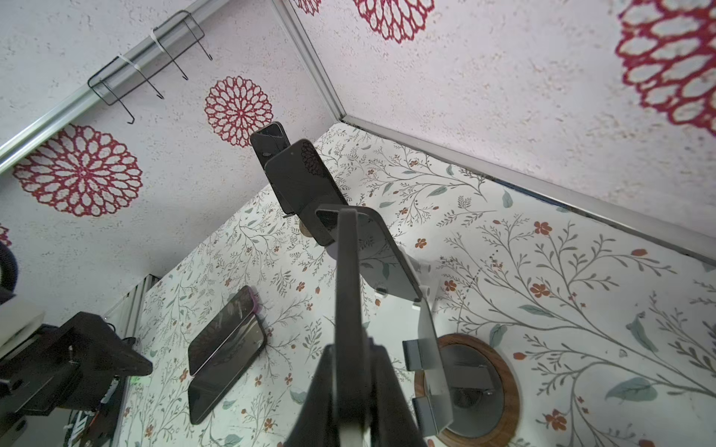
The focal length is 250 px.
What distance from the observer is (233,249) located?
23.63 inches

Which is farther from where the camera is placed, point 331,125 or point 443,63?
point 331,125

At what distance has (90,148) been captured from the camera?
568 mm

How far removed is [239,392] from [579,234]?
47.9cm

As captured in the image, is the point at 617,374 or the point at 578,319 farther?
the point at 578,319

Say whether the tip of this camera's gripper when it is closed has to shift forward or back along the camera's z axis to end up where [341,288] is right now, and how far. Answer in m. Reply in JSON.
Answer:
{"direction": "back", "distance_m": 0.019}

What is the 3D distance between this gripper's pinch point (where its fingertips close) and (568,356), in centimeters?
24.2

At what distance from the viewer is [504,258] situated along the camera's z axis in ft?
0.981

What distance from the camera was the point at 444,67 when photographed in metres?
0.377

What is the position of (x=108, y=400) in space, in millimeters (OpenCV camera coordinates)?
(-469, 326, 473)

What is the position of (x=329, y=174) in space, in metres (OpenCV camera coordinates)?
(-0.036, -0.054, 0.342)

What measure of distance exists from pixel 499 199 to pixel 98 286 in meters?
0.994

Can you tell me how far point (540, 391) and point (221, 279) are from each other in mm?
567

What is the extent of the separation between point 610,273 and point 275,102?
2.509ft

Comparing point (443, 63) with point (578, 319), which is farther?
point (443, 63)

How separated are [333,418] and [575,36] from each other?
0.342 meters

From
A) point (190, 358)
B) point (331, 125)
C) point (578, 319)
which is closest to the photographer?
point (578, 319)

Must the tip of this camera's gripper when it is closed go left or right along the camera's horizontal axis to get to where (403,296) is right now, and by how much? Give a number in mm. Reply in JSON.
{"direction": "right", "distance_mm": 57}

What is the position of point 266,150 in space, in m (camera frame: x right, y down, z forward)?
(-0.153, -0.107, 0.429)

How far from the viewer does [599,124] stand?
0.266 m

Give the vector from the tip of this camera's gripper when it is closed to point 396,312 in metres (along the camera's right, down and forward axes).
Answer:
(0.052, 0.063, 0.222)

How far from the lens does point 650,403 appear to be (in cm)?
18.9

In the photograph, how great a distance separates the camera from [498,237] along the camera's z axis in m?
0.318

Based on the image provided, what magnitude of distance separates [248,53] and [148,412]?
29.11 inches

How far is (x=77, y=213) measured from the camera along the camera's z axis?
0.605m

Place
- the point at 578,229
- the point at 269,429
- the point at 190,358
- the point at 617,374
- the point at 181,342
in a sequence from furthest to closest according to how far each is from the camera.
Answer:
the point at 181,342, the point at 190,358, the point at 269,429, the point at 578,229, the point at 617,374

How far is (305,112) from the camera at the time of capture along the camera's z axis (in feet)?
2.525
